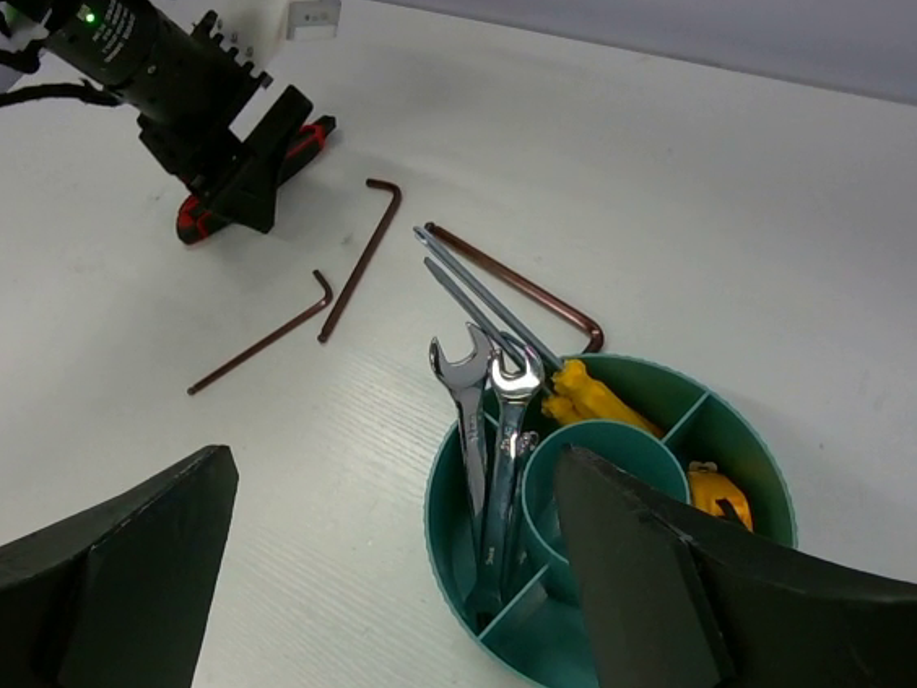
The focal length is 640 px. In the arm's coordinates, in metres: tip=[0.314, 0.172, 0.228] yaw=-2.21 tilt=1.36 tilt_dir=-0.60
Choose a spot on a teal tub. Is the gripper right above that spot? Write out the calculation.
Teal tub: pixel (446, 552)
Spot straight below the gripper: (471, 591)
Error right in the image ≈ -0.010 m
Error up in the image ≈ 0.016 m
Image right, in the arm's axes = (cos(yaw), sin(yaw)) = (cos(-2.21), sin(-2.21)) = (-0.597, -0.803)
Image up, in the arm's axes = (-sin(yaw), cos(yaw)) = (0.803, -0.597)
Move = error right × image right + error up × image up = -0.010 × (-0.597, -0.803) + 0.016 × (0.803, -0.597) = (0.019, -0.002) m
Target = tip + move = (0.314, 0.172) + (0.019, -0.002) = (0.333, 0.170) m
Distance to move = √(0.019² + (-0.002)²) = 0.019 m
Lined up (within 0.02 m)? 0.019 < 0.02, so yes
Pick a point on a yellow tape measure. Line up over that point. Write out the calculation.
Yellow tape measure: pixel (716, 490)
Spot straight below the gripper: (471, 591)
Error right in the image ≈ 0.109 m
Error up in the image ≈ 0.033 m
Image right, in the arm's axes = (cos(yaw), sin(yaw)) = (cos(-2.21), sin(-2.21)) = (-0.597, -0.803)
Image up, in the arm's axes = (-sin(yaw), cos(yaw)) = (0.803, -0.597)
Move = error right × image right + error up × image up = 0.109 × (-0.597, -0.803) + 0.033 × (0.803, -0.597) = (-0.039, -0.107) m
Target = tip + move = (0.314, 0.172) + (-0.039, -0.107) = (0.275, 0.065) m
Distance to move = √((-0.039)² + (-0.107)²) = 0.114 m
Lined up before the move (within 0.02 m)? 0.114 ≥ 0.02, so no
